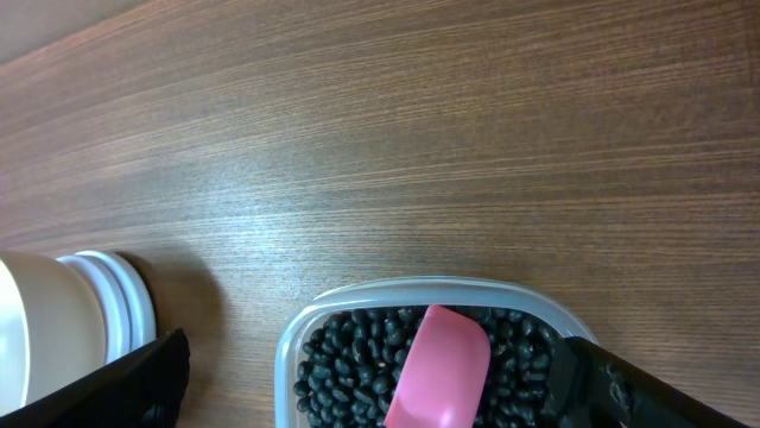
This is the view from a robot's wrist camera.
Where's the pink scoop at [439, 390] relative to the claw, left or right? Right.
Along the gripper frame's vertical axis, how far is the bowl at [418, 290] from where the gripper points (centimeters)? Down: 3.9 cm.
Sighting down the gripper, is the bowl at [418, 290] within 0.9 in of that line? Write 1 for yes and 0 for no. 0
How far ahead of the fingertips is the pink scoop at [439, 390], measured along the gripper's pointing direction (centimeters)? 4.7 cm.
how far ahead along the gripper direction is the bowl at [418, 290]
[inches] 3.2 in.
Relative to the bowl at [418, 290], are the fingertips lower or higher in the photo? Lower.
